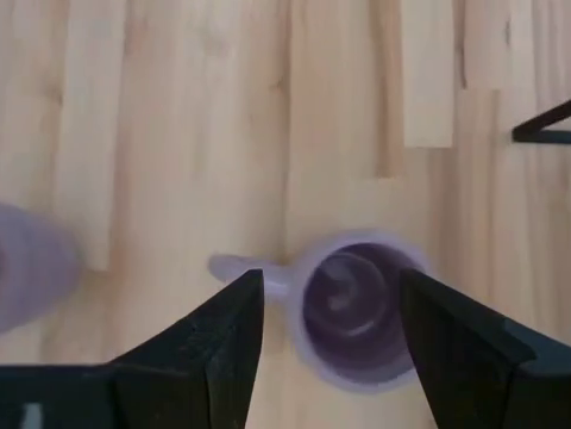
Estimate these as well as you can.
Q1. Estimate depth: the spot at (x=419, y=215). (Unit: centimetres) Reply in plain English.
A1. I'd estimate 30.5 cm.

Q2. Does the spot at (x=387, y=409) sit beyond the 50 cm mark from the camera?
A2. no

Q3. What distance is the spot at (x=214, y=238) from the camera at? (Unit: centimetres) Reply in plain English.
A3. It's roughly 30.5 cm from the lens.

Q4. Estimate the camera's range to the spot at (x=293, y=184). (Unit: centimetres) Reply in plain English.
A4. Looks like 30.9 cm.

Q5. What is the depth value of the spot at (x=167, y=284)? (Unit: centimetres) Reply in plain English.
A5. Approximately 30.1 cm.

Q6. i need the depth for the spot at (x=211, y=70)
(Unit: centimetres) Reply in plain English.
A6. It's roughly 31.9 cm from the lens.

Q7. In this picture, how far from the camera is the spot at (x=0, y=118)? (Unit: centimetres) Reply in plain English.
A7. I'd say 31.7 cm.

